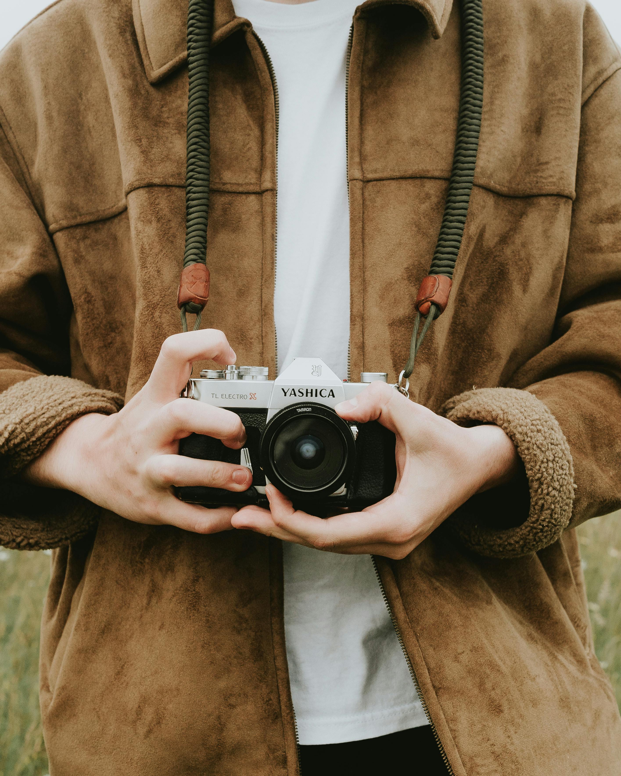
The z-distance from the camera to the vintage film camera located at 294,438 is 58.2 centimeters.
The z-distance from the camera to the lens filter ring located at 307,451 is 57.8 centimeters.
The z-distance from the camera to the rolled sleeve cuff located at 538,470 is 58.3 centimeters.
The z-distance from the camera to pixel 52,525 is 63.8 centimeters.
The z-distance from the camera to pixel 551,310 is 68.6 centimeters.
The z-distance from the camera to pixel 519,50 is 66.7 centimeters.
